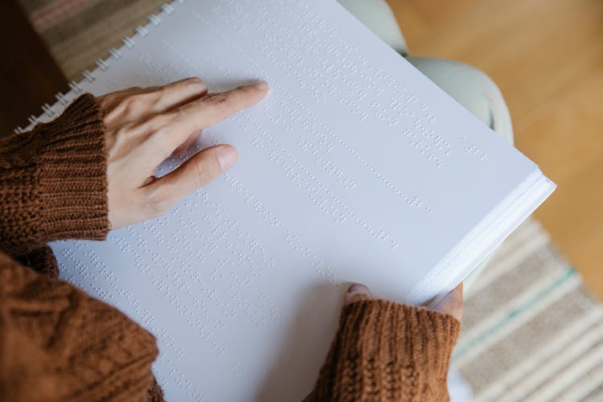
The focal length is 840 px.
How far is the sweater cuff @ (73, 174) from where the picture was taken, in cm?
About 56.1cm.
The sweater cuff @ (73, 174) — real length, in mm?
About 95mm.
